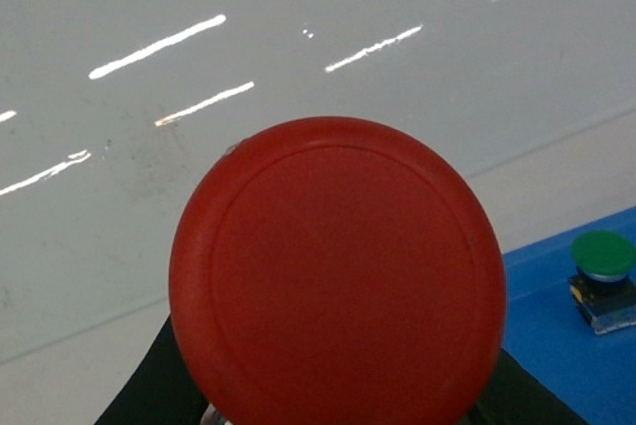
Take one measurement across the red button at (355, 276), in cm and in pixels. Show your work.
True size: about 3.9 cm
Endpoints: (169, 276), (504, 276)
Apparent size = 504 - 169 = 335 px
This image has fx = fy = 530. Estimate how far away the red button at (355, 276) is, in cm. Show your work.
Depth = focal length * true size / apparent size = 530 * 3.9 / 335 = 6.2 cm
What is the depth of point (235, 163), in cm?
6.6
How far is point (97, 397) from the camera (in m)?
0.525
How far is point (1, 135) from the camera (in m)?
0.590
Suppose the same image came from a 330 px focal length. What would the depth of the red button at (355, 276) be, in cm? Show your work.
Depth = focal length * true size / apparent size = 330 * 3.9 / 335 = 3.8 cm
